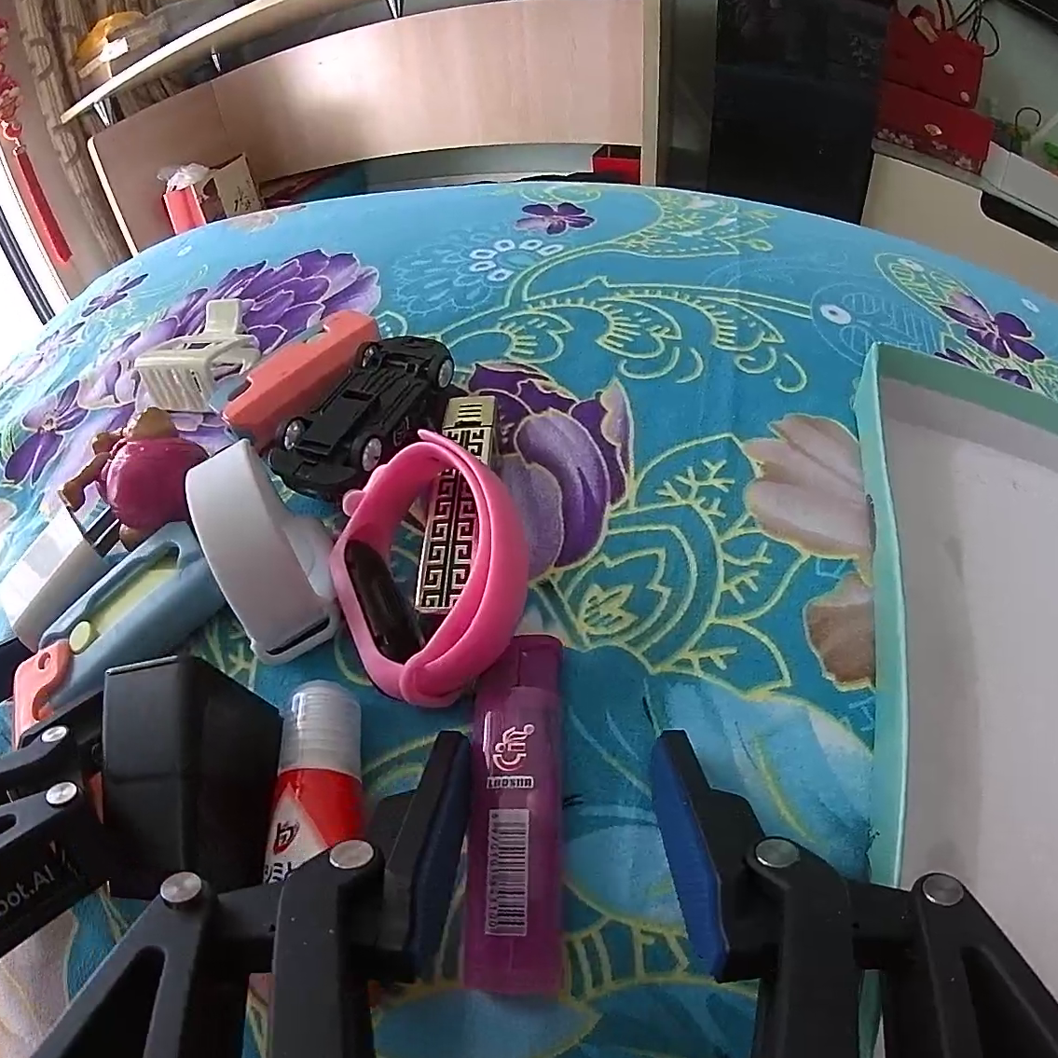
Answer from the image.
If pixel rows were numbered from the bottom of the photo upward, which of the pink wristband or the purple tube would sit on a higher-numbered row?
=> the pink wristband
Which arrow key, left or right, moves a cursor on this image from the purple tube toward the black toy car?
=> left
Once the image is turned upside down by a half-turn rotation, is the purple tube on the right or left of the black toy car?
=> left
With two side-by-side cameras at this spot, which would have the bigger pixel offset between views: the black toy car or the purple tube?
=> the purple tube
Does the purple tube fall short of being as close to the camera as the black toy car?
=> no
